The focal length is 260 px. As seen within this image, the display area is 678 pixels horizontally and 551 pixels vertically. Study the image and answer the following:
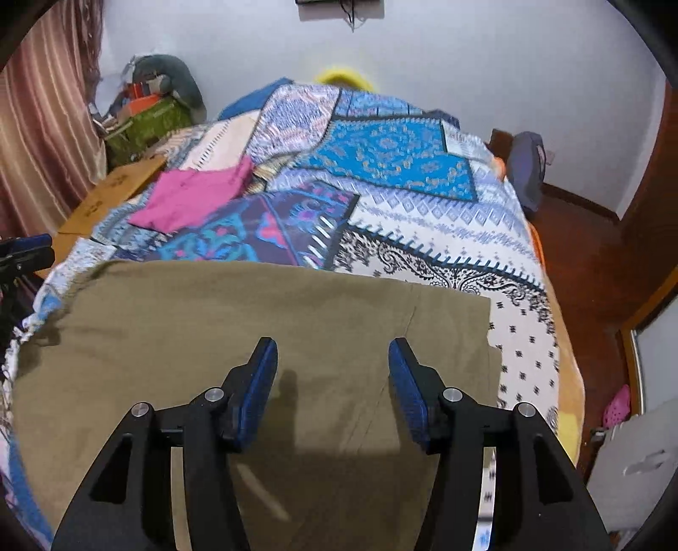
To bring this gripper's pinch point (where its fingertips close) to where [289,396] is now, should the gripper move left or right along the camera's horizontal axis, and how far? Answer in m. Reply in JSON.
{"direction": "left", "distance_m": 0.025}

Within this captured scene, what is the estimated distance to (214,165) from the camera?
1.574 feet

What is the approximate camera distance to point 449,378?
14.4 cm

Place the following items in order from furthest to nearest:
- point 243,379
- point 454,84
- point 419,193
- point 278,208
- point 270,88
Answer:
point 454,84, point 270,88, point 419,193, point 278,208, point 243,379

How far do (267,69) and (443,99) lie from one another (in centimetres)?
95.9

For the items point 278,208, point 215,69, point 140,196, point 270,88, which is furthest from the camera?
point 215,69

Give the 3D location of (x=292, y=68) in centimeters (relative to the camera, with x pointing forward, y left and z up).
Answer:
(104.3, 20.8, 113.2)

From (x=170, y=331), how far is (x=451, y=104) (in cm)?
148.5

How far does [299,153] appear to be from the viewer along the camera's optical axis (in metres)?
0.398

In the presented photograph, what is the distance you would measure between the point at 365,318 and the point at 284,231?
108 mm

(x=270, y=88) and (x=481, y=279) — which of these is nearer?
(x=481, y=279)

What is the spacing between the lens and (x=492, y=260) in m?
0.220

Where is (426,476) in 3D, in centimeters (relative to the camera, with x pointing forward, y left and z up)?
(11.2, -5.4, -11.2)

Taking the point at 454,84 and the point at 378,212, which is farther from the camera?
the point at 454,84

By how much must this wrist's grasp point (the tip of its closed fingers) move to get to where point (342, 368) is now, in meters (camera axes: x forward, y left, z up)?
(0.024, -0.006, -0.017)

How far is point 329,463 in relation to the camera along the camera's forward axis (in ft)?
0.389

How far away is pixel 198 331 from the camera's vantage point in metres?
0.157

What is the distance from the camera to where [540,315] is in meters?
0.188

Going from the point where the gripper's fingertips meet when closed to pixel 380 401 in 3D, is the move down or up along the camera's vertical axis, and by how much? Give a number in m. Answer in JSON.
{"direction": "down", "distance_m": 0.035}

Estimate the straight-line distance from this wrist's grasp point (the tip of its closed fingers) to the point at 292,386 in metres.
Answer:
0.038

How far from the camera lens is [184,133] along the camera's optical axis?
833mm

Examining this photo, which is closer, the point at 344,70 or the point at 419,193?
the point at 419,193

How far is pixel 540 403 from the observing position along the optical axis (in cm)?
14.2

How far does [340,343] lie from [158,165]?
2.667 feet

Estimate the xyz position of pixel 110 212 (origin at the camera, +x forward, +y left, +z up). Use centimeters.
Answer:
(39.2, 46.6, 14.3)

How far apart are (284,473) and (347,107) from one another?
634 mm

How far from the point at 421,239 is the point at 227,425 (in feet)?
0.730
